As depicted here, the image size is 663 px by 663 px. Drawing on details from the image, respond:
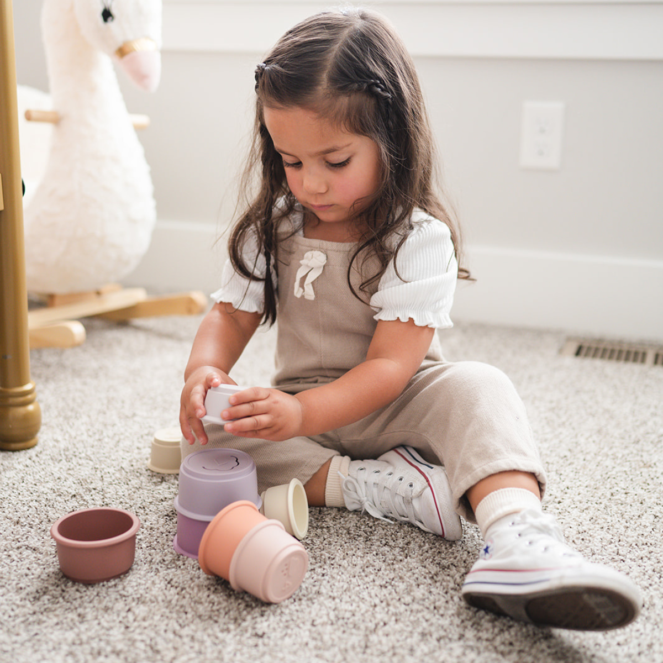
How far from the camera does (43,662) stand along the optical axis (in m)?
0.53

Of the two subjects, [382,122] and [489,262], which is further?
[489,262]

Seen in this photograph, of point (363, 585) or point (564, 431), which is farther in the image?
point (564, 431)

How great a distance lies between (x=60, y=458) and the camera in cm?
88

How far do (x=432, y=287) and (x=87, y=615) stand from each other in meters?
0.45

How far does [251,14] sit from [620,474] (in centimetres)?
127

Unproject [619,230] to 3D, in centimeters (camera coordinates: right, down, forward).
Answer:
(59, -21, 148)

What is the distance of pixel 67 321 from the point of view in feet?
4.21

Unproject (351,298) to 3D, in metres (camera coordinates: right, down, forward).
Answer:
(0.02, -0.04, 0.83)

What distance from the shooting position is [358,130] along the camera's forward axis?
0.72 meters

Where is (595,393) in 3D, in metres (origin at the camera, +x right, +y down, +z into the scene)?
(0.43, 0.10, 1.16)

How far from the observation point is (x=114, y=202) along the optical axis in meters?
1.26

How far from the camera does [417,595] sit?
625mm

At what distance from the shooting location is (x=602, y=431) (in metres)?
1.01

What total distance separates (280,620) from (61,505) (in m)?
0.31

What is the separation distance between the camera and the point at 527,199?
152cm

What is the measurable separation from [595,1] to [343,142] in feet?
3.10

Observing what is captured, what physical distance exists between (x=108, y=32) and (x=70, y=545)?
91cm

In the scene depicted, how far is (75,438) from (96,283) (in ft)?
1.57

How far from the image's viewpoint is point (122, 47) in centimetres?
120

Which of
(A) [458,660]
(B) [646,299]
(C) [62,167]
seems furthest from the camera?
(B) [646,299]

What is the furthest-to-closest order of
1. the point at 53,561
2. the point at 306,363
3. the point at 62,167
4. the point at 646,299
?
1. the point at 646,299
2. the point at 62,167
3. the point at 306,363
4. the point at 53,561

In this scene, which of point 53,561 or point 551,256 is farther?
point 551,256
